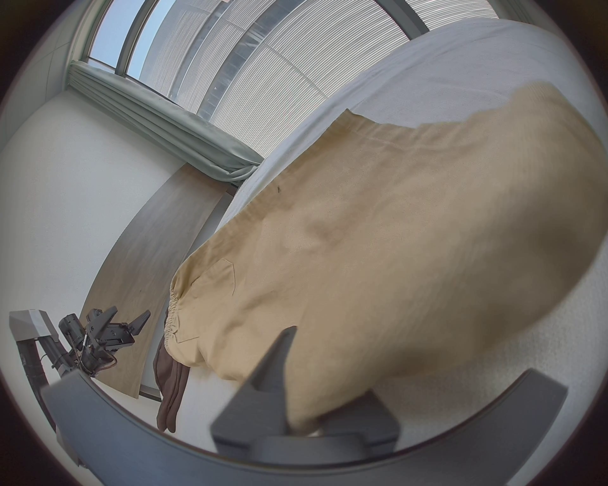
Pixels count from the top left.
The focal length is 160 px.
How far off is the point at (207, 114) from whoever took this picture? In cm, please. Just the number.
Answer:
86.8
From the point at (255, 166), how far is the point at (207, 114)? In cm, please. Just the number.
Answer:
53.8
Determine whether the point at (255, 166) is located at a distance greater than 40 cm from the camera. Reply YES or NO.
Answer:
YES
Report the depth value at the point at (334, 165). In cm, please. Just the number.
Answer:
15.3
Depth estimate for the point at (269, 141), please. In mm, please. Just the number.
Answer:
1043
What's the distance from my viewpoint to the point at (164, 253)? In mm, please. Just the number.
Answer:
725
